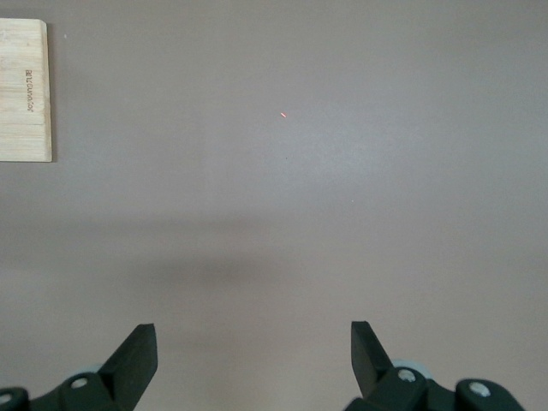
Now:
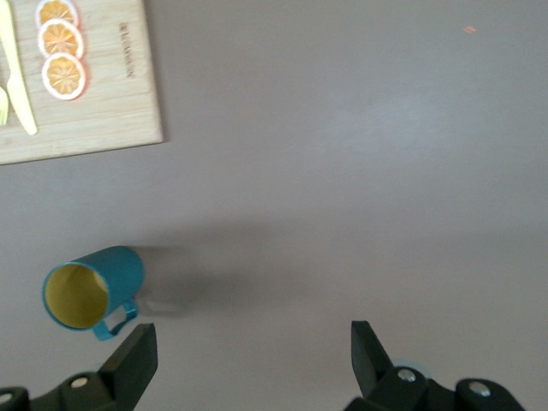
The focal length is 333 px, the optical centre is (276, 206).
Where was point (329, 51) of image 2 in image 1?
[182, 114]
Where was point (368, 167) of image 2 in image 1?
[202, 202]
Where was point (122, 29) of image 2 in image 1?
[26, 74]
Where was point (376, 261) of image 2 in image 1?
[201, 272]
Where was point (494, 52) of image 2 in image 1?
[299, 133]
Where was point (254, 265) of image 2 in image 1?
[111, 263]
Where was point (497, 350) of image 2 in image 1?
[283, 348]
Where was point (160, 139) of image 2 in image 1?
[48, 160]
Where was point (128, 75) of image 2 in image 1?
[28, 109]
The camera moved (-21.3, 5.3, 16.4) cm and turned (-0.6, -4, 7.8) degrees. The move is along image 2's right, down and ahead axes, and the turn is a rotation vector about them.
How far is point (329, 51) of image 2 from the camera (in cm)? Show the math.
In image 1: (182, 114)
Lens distortion: small
Without the rotation = (182, 114) rotated by (0.6, 4, -7.8) degrees = (195, 124)
Parallax in x = 195 - 329 = -134 px
Pixels from centre = 195 - 276 = -81 px
Depth = (focal length × move right - pixels from centre × move ahead) / parallax = (333 × (-21.3) - (-81) × 16.4) / (-134) = (-7092.9 - (-1328.4)) / (-134) = -5764.5 / (-134) = 43.0 cm
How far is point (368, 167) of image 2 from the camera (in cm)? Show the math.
In image 1: (202, 202)
Lens distortion: small
Without the rotation = (202, 202) rotated by (0.6, 4, -7.8) degrees = (226, 207)
Parallax in x = 226 - 368 = -142 px
Pixels from centre = 226 - 276 = -50 px
Depth = (focal length × move right - pixels from centre × move ahead) / parallax = (333 × (-21.3) - (-50) × 16.4) / (-142) = (-7092.9 - (-820)) / (-142) = -6272.9 / (-142) = 44.2 cm
